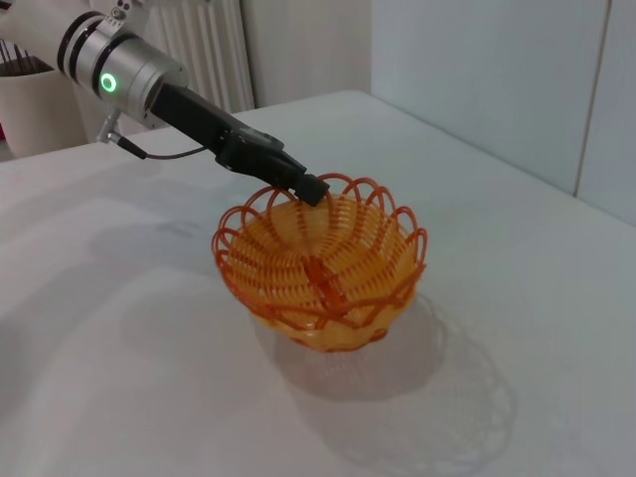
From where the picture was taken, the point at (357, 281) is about 0.430 m away.
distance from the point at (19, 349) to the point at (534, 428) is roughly 0.348 m
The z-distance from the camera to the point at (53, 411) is 0.378 m.
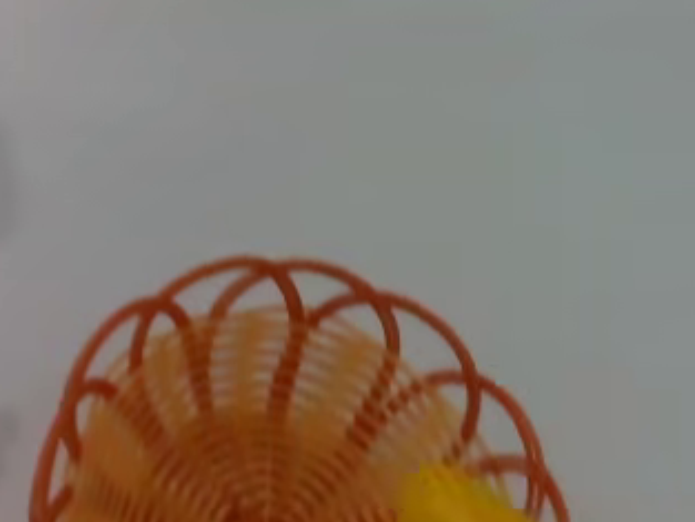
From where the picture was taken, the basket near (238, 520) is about 0.329 m away.
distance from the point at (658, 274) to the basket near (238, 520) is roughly 0.175 m
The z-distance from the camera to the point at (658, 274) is 0.435 m.
